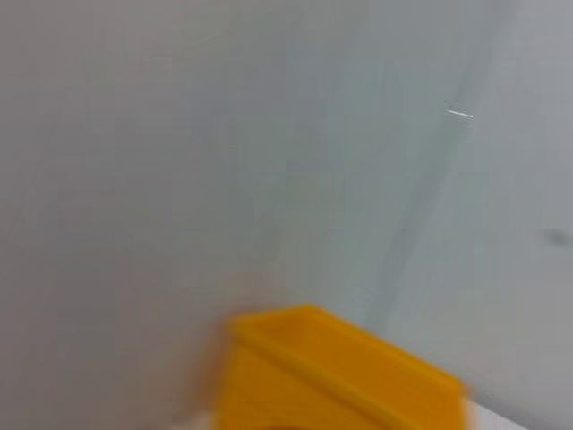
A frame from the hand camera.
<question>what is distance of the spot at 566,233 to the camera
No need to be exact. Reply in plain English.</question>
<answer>The camera is 74 centimetres from the spot at 566,233.</answer>
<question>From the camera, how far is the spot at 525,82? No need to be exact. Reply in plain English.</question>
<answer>Estimated at 74 centimetres.</answer>
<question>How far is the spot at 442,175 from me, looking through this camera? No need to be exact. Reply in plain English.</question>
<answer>The depth is 80 centimetres.</answer>
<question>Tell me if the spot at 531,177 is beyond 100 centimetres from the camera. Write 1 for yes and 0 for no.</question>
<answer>0</answer>
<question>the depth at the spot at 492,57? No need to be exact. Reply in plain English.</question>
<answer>Roughly 75 centimetres.</answer>
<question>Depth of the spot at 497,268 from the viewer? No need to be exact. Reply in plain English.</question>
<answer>I'd estimate 78 centimetres.</answer>
